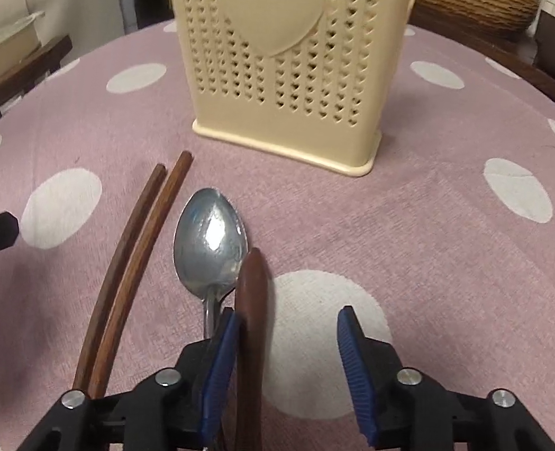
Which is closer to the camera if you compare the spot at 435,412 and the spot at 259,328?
The spot at 435,412.
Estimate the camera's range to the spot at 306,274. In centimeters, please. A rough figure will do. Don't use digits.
Sixteen centimetres.
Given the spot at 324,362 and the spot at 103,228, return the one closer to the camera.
The spot at 324,362.
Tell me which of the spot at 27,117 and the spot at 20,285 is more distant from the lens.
The spot at 27,117.
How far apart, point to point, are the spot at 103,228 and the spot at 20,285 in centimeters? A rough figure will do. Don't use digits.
Seven centimetres.
